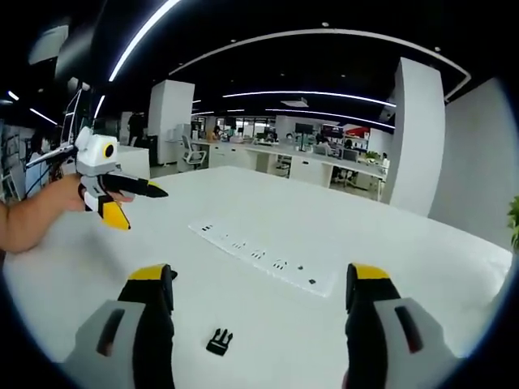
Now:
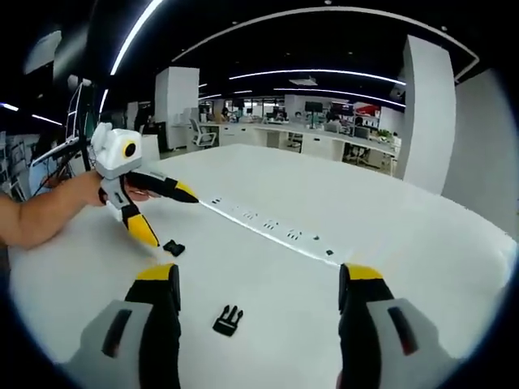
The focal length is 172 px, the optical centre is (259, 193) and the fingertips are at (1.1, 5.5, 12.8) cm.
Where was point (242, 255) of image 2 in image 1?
[231, 283]
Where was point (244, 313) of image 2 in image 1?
[234, 336]
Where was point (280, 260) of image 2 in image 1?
[266, 289]
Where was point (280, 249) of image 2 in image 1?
[267, 278]
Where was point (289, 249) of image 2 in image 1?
[275, 278]
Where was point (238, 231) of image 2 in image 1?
[226, 259]
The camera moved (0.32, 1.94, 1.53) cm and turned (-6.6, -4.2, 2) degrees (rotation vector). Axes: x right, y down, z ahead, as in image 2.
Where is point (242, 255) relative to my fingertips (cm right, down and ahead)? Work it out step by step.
Same point in image 1: (231, 283)
Lens distortion: too large to triangulate
Estimated depth ~ 20.7 cm
Right of the camera ~ -2.1 cm
Down from the camera ~ 7.9 cm
From the fingertips = (right, down, depth) - fingertips = (-2.1, 7.9, 20.7) - (1.1, 5.5, 12.8) = (-3.2, 2.4, 7.9) cm
Would closing now pinch that exact spot? no
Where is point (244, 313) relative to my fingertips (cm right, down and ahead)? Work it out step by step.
Same point in image 1: (234, 336)
Lens distortion: too large to triangulate
Estimated depth ~ 13.4 cm
Right of the camera ~ -1.4 cm
Down from the camera ~ 11.5 cm
From the fingertips = (right, down, depth) - fingertips = (-1.4, 11.5, 13.4) - (1.1, 5.5, 12.8) = (-2.5, 6.0, 0.6) cm
Would closing now pinch that exact spot? no
